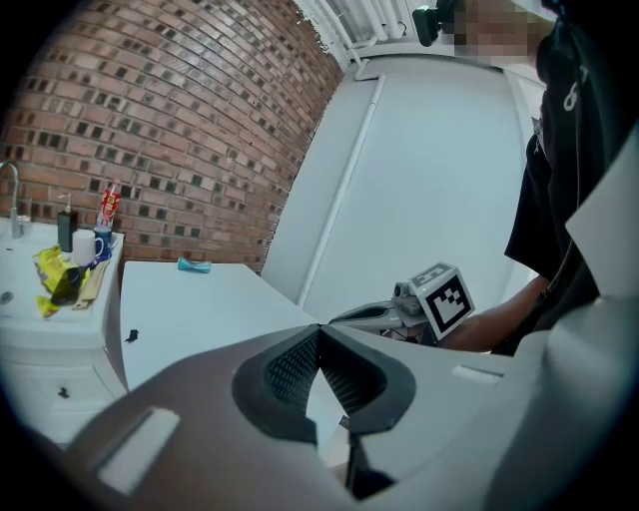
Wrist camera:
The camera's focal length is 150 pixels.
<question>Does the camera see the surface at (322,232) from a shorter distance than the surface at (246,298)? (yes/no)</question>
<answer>No</answer>
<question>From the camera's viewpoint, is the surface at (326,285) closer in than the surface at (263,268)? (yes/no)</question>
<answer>Yes</answer>
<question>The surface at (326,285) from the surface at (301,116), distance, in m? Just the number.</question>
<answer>1.096</answer>
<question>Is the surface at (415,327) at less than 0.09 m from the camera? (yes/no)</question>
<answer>No</answer>
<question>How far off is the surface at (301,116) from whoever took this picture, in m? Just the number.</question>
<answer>0.786</answer>
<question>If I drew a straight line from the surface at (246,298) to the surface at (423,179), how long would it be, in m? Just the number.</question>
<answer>0.958</answer>
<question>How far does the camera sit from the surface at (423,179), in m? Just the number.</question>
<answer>0.601</answer>
